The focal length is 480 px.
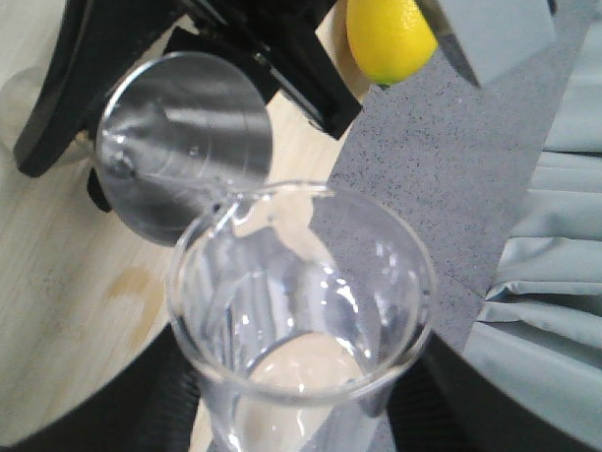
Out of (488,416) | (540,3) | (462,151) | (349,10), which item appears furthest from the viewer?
(462,151)

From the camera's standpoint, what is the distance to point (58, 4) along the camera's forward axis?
225 millimetres

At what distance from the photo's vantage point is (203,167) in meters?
0.142

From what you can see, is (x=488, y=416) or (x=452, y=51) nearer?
(x=488, y=416)

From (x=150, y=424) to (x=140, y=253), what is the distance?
8.44 inches

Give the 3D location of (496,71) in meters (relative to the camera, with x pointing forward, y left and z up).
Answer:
(0.126, -0.051, 0.040)

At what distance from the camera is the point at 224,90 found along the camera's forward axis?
12.8 cm

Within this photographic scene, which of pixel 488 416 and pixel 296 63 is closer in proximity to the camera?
pixel 488 416

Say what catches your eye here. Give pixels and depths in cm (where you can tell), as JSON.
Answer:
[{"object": "glass beaker", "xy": [303, 326]}, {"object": "steel jigger", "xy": [184, 143], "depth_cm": 13.6}]

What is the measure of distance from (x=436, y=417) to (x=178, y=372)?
44mm

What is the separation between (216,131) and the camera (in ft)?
0.447

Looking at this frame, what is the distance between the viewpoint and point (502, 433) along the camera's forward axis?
6.7 centimetres

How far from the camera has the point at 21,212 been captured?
0.231 meters

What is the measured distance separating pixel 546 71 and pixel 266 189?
1.924 feet

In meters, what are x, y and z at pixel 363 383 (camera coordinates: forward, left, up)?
(0.091, -0.012, -0.029)

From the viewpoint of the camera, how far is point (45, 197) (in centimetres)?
23.6

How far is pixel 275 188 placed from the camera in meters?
0.115

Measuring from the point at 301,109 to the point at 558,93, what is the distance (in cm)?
53.7
